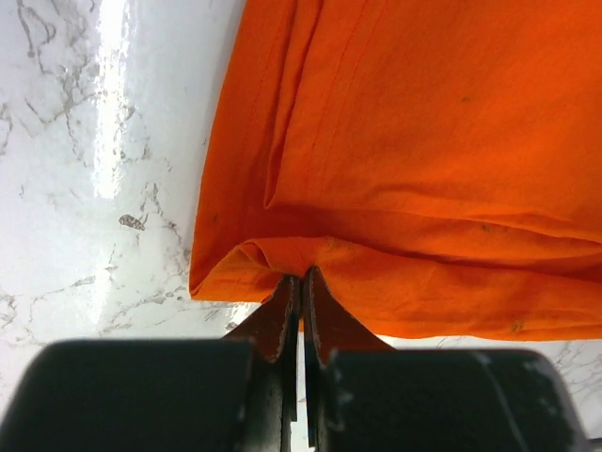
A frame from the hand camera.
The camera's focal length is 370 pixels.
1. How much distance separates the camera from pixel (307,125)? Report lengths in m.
0.144 m
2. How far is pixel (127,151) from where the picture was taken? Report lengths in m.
0.138 m
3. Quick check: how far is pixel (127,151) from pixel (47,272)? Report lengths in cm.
7.1 cm
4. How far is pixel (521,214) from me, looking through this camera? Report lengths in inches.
7.8 in
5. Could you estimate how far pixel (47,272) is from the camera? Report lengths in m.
0.160 m
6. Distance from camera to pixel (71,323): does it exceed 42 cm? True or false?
False
